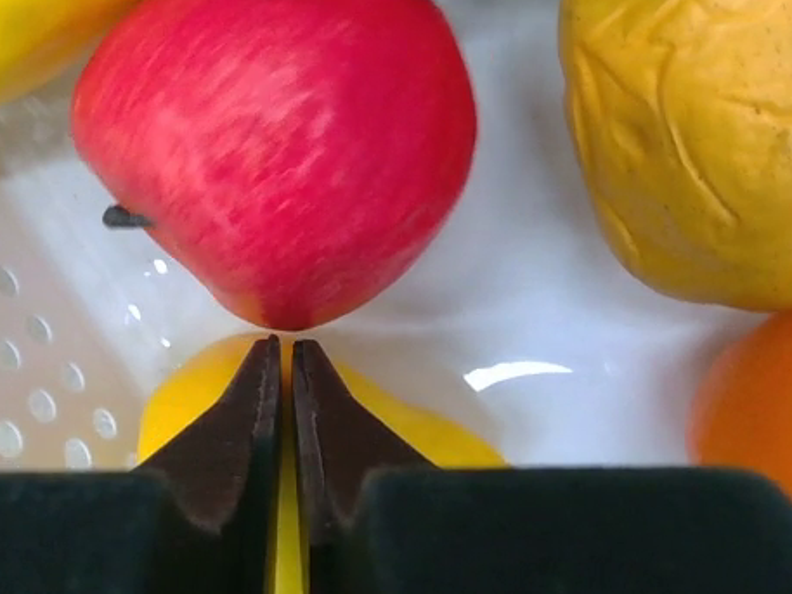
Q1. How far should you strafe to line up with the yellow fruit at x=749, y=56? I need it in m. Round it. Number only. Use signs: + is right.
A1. +0.07

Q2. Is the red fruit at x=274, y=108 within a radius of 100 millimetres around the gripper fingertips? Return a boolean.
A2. true

